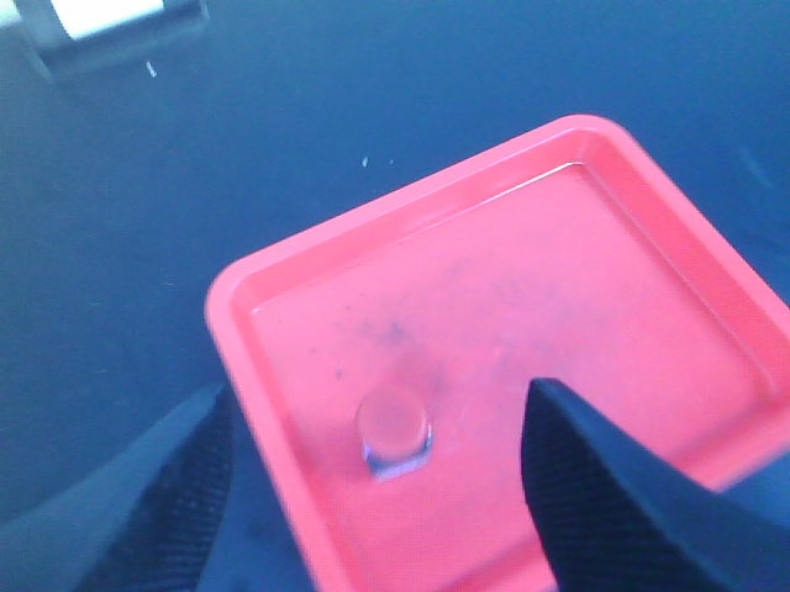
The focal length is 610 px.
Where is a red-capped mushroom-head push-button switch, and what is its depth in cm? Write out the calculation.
Location: (393, 432)
Edges: (360, 437), (430, 424)
Span in pixels = sqrt((430 - 360)**2 + (437 - 424)**2) = 71 px
Real span ~ 3.8 cm
Distance = focal length * real span / span in pixels = 610 * 3.8 / 71 = 32.6 cm
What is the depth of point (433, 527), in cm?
36.5
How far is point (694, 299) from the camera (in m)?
0.430
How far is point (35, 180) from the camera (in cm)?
51.1
